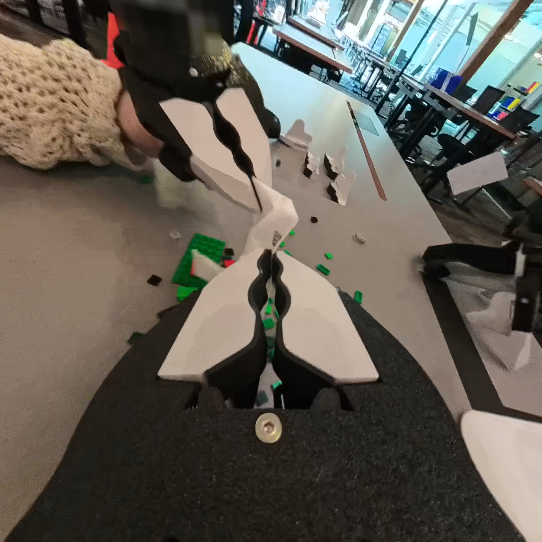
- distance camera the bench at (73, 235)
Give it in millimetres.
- approx. 192 millimetres
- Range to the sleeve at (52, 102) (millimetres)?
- approx. 190 millimetres
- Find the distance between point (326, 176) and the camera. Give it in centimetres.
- approx. 50.2 centimetres
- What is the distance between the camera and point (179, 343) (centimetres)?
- approx. 7.2 centimetres
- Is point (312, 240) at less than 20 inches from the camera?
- yep
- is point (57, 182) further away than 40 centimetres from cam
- nope
